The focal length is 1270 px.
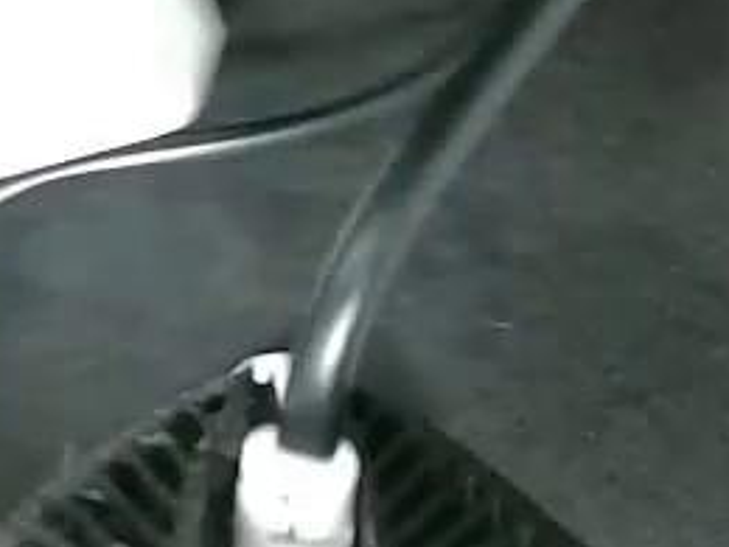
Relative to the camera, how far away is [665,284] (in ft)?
0.627

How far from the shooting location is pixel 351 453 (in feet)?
0.401

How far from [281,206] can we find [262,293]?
1.6 cm

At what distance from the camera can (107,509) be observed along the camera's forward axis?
4.27 inches

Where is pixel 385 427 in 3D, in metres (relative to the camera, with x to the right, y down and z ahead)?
(0.002, 0.015, 0.124)

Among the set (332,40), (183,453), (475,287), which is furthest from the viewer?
(475,287)

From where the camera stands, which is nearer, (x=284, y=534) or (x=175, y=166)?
(x=284, y=534)

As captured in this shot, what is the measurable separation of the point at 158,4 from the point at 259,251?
0.052 meters

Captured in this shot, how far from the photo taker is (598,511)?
0.221 m

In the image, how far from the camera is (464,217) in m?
0.183

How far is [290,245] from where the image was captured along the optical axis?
0.607 feet

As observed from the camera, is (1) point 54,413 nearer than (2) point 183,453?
No

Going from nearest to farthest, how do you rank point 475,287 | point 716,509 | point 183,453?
1. point 183,453
2. point 475,287
3. point 716,509

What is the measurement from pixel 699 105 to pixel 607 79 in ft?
0.045

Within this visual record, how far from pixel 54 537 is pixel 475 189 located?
0.304ft

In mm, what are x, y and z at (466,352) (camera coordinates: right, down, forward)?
(16, 12, 198)

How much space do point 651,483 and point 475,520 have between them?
4.52 inches

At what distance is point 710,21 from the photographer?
165 mm

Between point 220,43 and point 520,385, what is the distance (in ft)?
0.245

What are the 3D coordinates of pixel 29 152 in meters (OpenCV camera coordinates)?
(-0.039, -0.014, 0.148)

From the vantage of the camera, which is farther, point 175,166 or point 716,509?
point 716,509

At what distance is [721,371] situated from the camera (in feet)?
0.663

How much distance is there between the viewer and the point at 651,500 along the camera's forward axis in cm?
21.9
